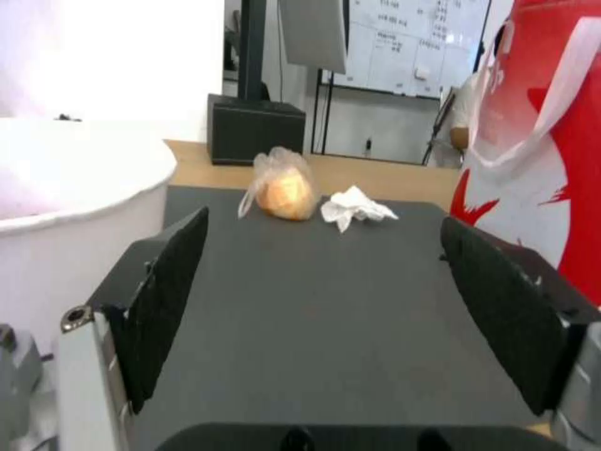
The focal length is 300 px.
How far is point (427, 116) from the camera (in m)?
3.447
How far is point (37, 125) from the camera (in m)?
0.316
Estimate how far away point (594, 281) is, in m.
0.321
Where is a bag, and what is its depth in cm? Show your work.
Location: (282, 186)
Endpoints: (278, 216), (281, 147)
Size in the image = sqrt((281 - 278)**2 + (216 - 147)**2) = 69 px
Actual size ~ 11.0 cm
Depth = focal length * actual size / size in the image = 300 * 11.0 / 69 = 47.8 cm
